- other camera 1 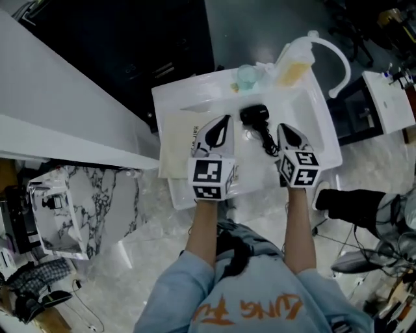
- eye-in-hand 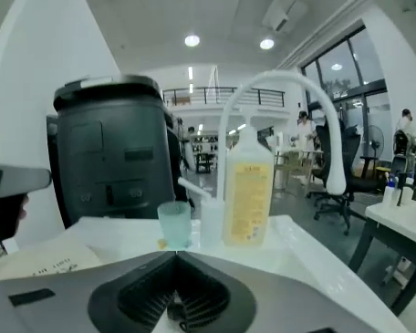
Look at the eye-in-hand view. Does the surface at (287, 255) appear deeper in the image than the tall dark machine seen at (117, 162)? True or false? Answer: false
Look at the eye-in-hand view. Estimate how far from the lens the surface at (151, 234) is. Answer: roughly 32.2 cm
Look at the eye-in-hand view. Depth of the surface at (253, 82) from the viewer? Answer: roughly 22.6 cm
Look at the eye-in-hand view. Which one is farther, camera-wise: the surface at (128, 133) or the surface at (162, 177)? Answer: the surface at (162, 177)
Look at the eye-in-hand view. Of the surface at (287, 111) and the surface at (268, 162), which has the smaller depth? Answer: the surface at (268, 162)
